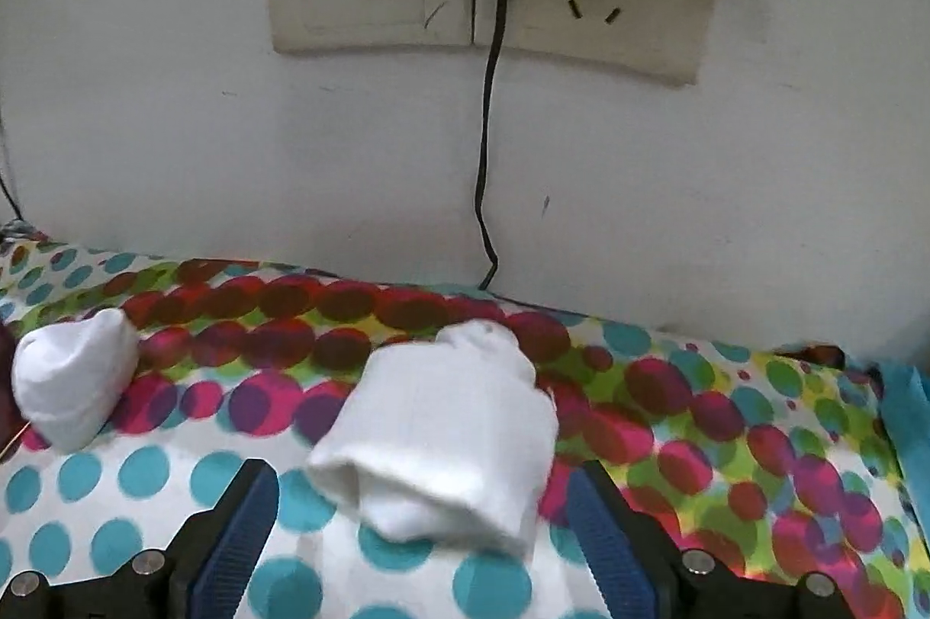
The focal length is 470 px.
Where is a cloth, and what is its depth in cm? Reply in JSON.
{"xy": [442, 443], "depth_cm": 12.1}
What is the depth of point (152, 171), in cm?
22.6
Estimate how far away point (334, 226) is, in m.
0.225
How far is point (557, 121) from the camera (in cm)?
16.2
